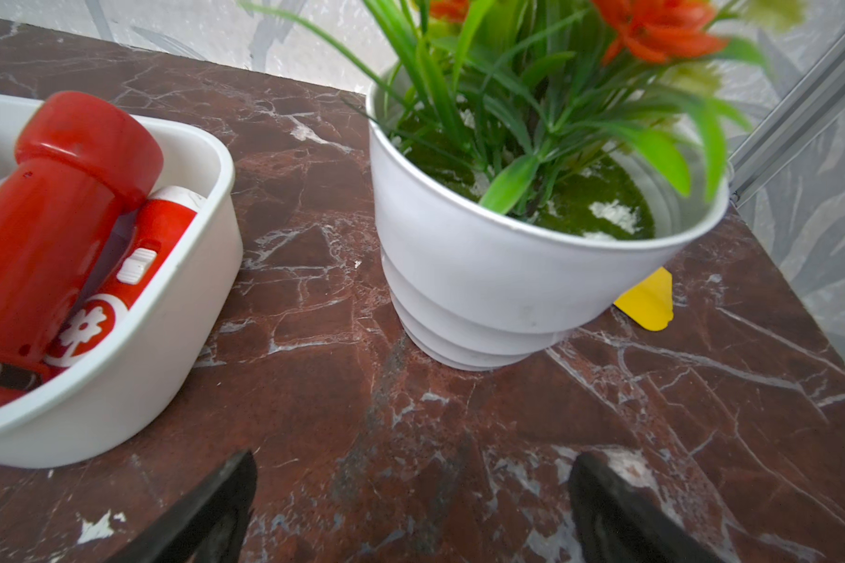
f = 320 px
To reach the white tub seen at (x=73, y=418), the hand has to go left.
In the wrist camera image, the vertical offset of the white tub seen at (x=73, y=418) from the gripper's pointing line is 4 mm up.
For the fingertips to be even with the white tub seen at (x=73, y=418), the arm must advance 12 mm.
